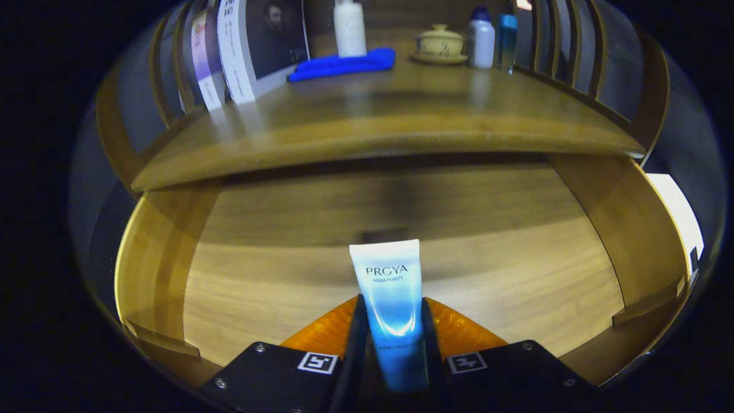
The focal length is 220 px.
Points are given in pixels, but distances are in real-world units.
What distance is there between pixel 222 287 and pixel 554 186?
1.304ft

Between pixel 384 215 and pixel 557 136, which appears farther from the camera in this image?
pixel 384 215

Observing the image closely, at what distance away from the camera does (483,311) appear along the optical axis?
0.449 feet

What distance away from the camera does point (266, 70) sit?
0.207 metres

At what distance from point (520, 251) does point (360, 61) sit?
0.299 metres

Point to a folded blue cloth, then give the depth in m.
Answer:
[346, 63], 0.225 m

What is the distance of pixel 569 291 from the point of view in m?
0.123

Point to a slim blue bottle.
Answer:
(507, 40)

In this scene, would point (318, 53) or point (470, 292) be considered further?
point (318, 53)

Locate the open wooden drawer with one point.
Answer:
[154,272]

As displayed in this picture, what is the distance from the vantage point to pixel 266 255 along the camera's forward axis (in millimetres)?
198

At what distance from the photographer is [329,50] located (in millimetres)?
314

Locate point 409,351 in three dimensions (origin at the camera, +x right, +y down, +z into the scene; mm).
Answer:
(22, 97, 103)

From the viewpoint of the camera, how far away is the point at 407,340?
0.352 feet

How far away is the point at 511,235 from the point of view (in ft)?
0.577

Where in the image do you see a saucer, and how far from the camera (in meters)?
(440, 59), 0.231 meters

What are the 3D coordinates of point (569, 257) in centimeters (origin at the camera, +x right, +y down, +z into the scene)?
(19.3, 5.8, 14.4)

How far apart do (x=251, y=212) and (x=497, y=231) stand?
0.868ft

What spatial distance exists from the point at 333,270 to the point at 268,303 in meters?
0.069

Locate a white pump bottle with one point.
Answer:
(349, 19)

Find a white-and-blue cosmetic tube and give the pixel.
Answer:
(390,307)

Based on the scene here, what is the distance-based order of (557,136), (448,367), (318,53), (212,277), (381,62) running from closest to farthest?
(448,367) < (557,136) < (212,277) < (381,62) < (318,53)

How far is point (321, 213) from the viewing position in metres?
0.226
